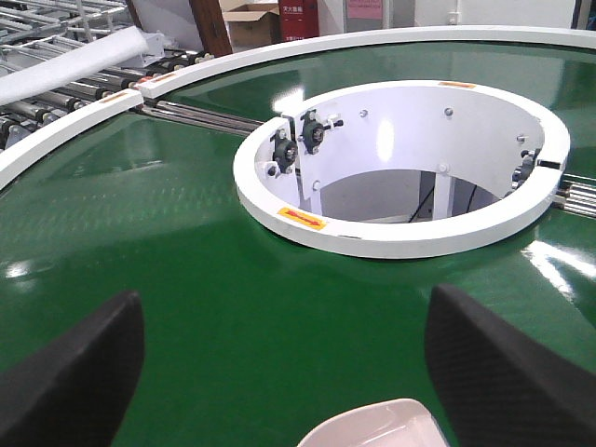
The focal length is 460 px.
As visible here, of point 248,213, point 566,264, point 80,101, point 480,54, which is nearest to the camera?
point 566,264

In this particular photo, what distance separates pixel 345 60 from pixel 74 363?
1.487 metres

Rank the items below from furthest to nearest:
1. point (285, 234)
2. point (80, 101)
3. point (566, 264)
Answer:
point (80, 101)
point (285, 234)
point (566, 264)

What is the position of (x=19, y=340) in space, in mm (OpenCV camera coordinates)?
(-343, 174, 596)

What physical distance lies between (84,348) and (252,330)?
49.2 centimetres

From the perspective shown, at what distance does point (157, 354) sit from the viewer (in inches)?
21.75

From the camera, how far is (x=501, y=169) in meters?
0.995

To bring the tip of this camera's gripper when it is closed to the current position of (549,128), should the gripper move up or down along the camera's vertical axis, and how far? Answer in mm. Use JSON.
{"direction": "up", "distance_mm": 169}

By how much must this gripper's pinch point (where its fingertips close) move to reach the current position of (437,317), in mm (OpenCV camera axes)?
(42, 2, 10)

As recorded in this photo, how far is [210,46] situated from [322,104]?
1.027 m

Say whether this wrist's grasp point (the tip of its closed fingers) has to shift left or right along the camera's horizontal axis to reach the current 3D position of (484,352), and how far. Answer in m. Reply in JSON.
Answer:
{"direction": "right", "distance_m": 0.040}

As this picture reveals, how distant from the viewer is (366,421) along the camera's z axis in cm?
42.1

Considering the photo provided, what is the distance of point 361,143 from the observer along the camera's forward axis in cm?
116.8

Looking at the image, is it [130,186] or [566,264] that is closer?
[566,264]

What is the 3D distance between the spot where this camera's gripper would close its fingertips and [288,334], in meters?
0.451

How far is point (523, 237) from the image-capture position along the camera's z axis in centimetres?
64.6

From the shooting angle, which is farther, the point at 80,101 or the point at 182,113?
the point at 80,101

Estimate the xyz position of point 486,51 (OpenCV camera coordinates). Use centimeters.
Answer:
(59.6, -45.8, 137.8)

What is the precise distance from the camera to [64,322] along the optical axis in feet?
2.015

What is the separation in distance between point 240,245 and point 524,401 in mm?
639

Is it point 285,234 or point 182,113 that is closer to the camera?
point 285,234

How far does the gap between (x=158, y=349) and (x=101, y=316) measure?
1.612 feet

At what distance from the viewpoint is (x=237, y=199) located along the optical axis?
82.1 cm

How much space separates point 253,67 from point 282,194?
65.6 cm

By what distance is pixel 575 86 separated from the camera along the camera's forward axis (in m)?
1.088

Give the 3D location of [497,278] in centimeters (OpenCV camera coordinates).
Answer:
(26.8, 9.4, 58.6)

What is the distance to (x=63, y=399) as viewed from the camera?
0.266ft
